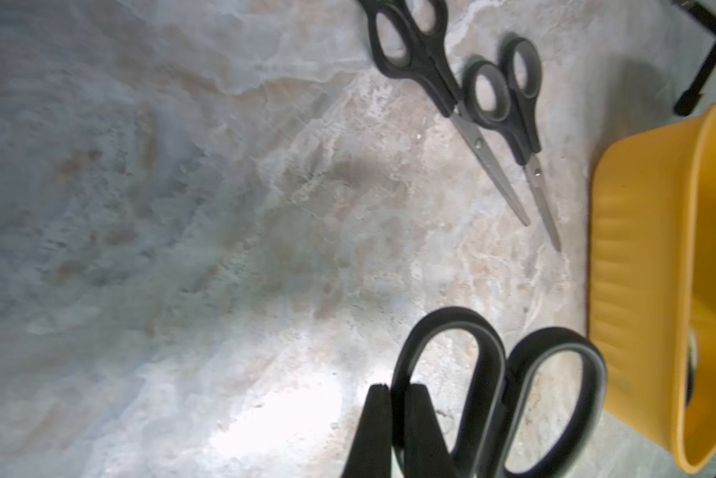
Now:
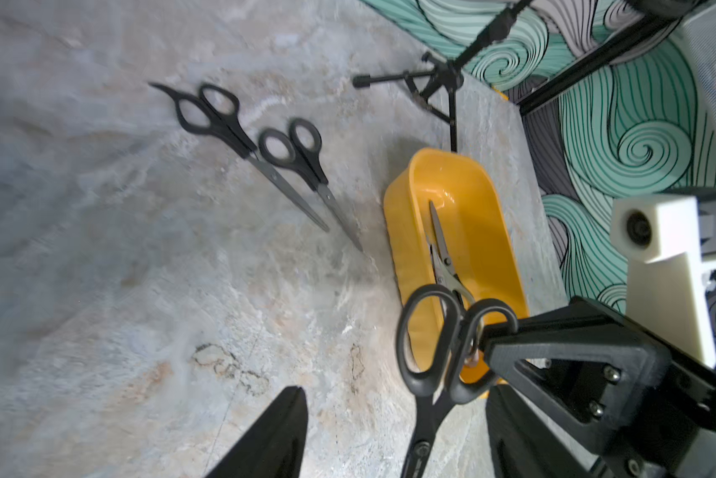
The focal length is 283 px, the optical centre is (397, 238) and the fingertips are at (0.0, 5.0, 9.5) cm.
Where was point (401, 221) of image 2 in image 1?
[636, 220]
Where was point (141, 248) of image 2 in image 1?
[332, 266]
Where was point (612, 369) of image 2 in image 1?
out of view
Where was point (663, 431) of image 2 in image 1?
out of view
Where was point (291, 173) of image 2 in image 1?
[496, 136]
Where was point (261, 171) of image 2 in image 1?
[462, 136]
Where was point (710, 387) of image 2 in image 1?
out of view
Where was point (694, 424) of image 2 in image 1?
out of view
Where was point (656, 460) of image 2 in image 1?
out of view
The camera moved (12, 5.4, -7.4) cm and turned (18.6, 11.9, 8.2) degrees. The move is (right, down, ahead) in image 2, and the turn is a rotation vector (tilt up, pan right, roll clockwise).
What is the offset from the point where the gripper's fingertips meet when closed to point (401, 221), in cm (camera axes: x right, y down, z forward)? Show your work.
Match in image 1: (636, 220)
Lens distortion: small
Without the rotation = (636, 220) rotated by (-18.6, -11.9, -8.2) degrees = (554, 283)
Parallax in x = 554 - 401 = 153 px
Pixels from centre = 554 - 397 = 157 px
Depth = (focal length * move right - pixels from centre * move ahead) / parallax = (283 * 12 - 157 * (-7.4)) / 153 = (3396 - (-1161.8)) / 153 = 4557.8 / 153 = 29.8 cm
Right of the camera = (x - centre x) * depth / focal length = (401 - 397) * 29.8 / 283 = 0.4 cm
Down from the camera = (y - centre y) * depth / focal length = (221 - 238) * 29.8 / 283 = -1.8 cm
From the fingertips = (right, down, depth) - fingertips = (0.4, -1.8, 29.8) - (0.0, 5.0, 9.5) = (0.4, -6.8, 20.3) cm
Would closing now pinch that exact spot? no
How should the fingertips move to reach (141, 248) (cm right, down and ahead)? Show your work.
Match in image 1: (332, 266)
Lens distortion: small
Without the rotation = (332, 266) rotated by (-18.6, -11.9, -8.2) degrees = (268, 388)
Parallax in y = 388 - 248 = 140 px
Pixels from centre = 388 - 238 = 150 px
Depth = (focal length * move down - pixels from centre * move ahead) / parallax = (283 * 5.4 - 150 * (-7.4)) / 140 = (1528.2 - (-1110)) / 140 = 2638.2 / 140 = 18.8 cm
Right of the camera = (x - centre x) * depth / focal length = (141 - 397) * 18.8 / 283 = -17.0 cm
Down from the camera = (y - centre y) * depth / focal length = (248 - 238) * 18.8 / 283 = 0.7 cm
From the fingertips = (right, down, depth) - fingertips = (-17.0, 0.7, 18.8) - (0.0, 5.0, 9.5) = (-17.0, -4.3, 9.3) cm
Would closing now pinch that exact spot? no
